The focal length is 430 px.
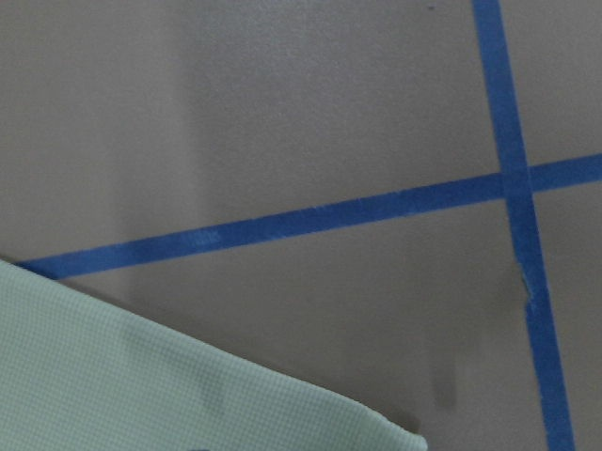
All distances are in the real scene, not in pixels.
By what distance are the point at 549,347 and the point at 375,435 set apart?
0.07 metres

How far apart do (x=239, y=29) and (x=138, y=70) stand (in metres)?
0.04

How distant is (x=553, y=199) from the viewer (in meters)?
0.17

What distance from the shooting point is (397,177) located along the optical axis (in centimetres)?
17.1

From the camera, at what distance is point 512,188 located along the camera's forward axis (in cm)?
16.7

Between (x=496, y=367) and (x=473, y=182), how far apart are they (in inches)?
2.86

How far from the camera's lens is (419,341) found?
171mm

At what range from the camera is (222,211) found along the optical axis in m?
0.18

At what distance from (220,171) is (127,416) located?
10.9 centimetres

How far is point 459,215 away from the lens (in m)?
0.17

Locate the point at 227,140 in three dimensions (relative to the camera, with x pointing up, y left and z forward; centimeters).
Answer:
(3.4, 3.0, 17.6)

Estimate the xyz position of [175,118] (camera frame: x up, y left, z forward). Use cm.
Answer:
(4.3, 5.2, 17.7)

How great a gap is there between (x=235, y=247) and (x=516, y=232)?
0.362 ft

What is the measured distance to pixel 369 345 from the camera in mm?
173

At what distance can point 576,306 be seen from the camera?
0.546 ft

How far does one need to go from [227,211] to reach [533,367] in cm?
13.5

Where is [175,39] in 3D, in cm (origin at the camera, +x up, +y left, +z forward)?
(7.5, 5.2, 17.7)

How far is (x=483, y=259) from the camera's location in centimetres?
16.9

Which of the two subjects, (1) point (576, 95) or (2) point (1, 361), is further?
(2) point (1, 361)
